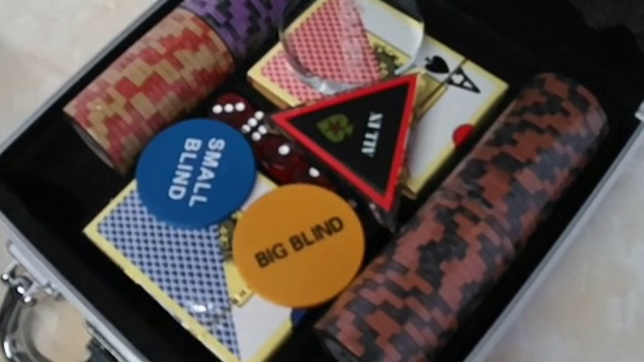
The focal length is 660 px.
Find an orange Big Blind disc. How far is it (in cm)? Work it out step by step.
Position in the image: (299, 238)
Edge pixels: (246, 283), (351, 208)
Span in pixels = sqrt((351 - 246)^2 + (283 - 208)^2) = 129 px
Real span ≈ 4.8 cm
Depth = focal length * real span / span in pixels = 660 * 4.8 / 129 = 24.6 cm
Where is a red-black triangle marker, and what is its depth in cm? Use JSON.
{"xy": [355, 130], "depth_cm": 25.2}
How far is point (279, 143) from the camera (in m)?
0.270
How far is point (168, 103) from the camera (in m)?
0.270
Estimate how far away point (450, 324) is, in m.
0.217
